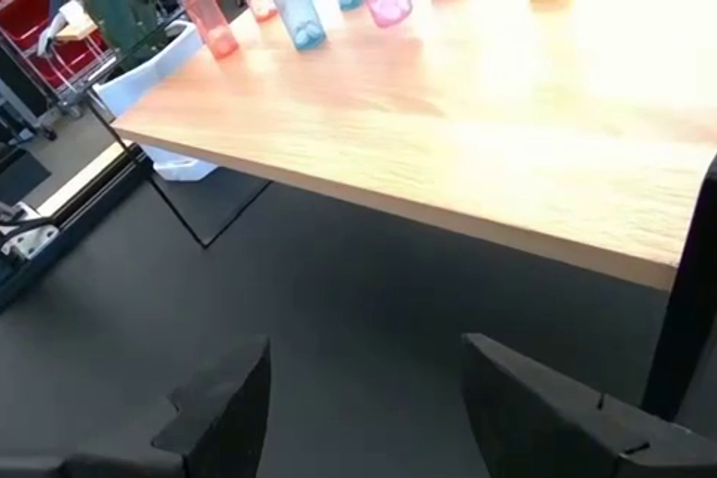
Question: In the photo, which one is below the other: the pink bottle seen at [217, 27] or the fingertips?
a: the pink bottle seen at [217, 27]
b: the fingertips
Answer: b

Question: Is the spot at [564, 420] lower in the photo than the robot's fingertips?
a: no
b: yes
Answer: b

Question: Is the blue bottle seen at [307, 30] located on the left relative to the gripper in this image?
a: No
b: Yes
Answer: b

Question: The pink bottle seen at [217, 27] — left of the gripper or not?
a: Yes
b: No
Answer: a

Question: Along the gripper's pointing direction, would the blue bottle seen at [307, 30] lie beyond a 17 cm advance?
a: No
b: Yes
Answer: b

